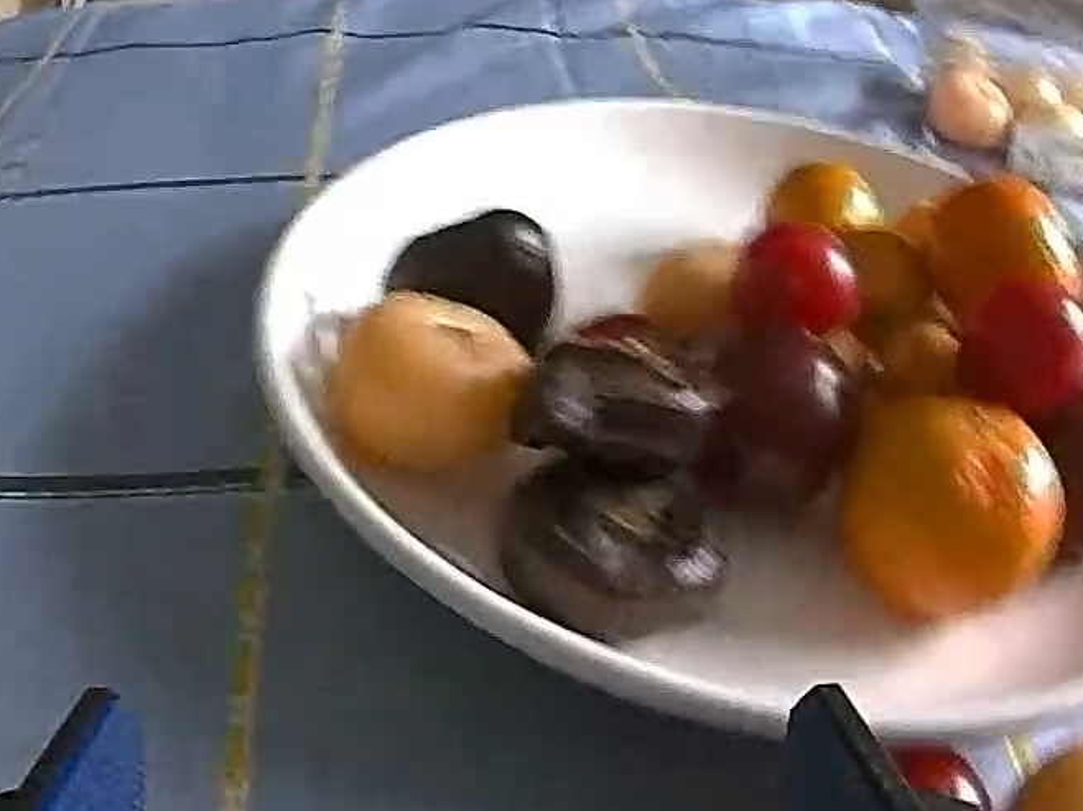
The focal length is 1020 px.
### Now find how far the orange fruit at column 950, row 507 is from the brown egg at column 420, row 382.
Just about 10.9 cm.

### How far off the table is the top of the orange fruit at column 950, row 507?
It reaches 5.0 cm.

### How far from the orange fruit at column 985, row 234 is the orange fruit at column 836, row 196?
Straight line: 6.1 cm.

